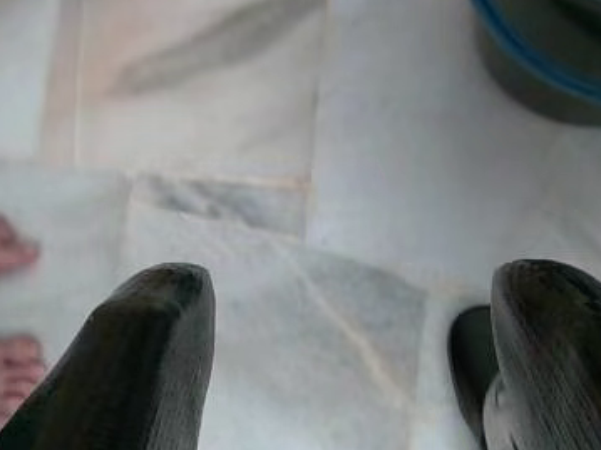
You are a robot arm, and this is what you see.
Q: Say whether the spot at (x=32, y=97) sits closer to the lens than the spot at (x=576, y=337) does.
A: No
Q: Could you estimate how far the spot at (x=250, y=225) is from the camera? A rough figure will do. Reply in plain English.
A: 27 inches from the camera.
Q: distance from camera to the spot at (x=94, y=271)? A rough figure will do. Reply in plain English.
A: I'd estimate 28 inches.
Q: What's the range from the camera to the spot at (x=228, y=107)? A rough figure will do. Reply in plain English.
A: Its depth is about 28 inches.
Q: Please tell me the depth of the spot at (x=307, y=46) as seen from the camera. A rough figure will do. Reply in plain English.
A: Depth: 28 inches.
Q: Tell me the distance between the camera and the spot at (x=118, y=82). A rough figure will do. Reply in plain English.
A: About 30 inches.
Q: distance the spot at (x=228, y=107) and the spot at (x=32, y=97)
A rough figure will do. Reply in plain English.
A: 10 inches or so.
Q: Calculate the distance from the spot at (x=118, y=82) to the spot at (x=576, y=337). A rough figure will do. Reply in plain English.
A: Around 30 inches.
